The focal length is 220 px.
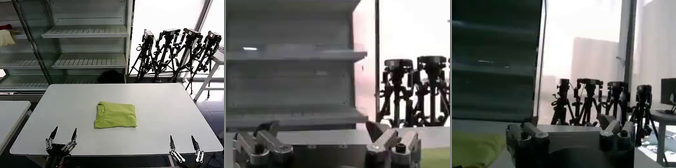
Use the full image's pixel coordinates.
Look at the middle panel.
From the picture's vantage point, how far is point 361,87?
1.648m

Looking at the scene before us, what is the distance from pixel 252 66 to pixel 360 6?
3.111 feet

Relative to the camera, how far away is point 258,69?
4.672ft

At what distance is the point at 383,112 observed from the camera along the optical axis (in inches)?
60.54

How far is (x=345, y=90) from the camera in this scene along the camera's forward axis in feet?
5.113

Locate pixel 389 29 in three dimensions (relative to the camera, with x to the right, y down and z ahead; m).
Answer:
(0.416, -0.452, 1.815)

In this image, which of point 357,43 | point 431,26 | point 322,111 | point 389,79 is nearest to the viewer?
point 322,111

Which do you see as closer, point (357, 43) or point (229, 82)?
point (229, 82)

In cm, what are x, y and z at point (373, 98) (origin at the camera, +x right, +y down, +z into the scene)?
(26.0, 10.9, 166.2)

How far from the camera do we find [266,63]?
4.712 feet

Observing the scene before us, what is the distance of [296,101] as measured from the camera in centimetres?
148.7

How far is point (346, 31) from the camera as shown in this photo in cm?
159.0

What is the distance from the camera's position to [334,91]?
154.2cm

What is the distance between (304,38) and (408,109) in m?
0.831

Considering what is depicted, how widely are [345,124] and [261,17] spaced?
954mm

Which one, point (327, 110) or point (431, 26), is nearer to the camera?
point (327, 110)

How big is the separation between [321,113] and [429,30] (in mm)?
1251

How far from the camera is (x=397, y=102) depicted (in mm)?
1380

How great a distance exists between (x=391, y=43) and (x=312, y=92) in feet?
2.632

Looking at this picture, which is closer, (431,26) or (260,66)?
(260,66)

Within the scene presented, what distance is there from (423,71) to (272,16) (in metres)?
1.107

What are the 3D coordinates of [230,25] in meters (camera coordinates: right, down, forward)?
(-0.751, -0.409, 1.400)

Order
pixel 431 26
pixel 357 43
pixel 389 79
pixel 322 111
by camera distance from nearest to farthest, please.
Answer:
pixel 322 111, pixel 389 79, pixel 357 43, pixel 431 26
